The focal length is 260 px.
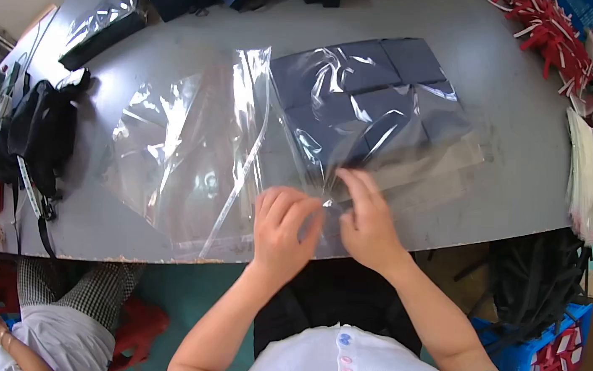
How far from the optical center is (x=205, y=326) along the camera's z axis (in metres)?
0.303

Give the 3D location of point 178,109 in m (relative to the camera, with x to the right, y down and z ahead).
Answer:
(-0.212, -0.141, 0.426)

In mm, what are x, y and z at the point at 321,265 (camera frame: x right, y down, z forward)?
(41, 128, 403)

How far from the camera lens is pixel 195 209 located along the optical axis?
39.1 centimetres

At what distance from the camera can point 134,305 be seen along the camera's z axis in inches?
32.50

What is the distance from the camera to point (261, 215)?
0.974 ft

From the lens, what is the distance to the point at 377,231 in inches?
11.55

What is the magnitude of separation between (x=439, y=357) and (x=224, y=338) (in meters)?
0.320

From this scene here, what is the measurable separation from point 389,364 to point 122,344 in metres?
1.094

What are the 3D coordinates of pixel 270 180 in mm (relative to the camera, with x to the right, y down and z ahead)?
(-39, -8, 401)

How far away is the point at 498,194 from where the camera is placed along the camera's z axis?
388mm

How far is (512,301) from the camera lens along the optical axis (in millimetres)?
424

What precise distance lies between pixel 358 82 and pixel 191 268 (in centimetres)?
102.3

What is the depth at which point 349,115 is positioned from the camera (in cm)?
33.6

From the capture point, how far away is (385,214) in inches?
12.19
